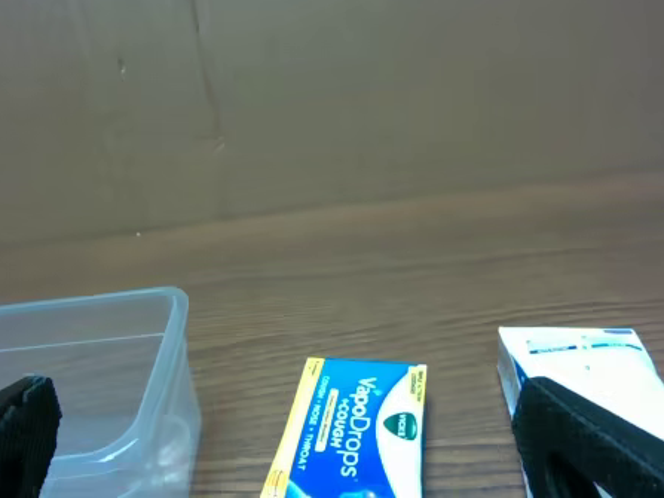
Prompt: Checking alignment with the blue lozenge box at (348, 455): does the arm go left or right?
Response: right

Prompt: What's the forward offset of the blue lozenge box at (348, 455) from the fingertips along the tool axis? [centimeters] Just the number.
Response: 11.2

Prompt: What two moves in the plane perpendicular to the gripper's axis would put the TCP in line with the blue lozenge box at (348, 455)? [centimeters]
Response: right 3.6 / down 14.6

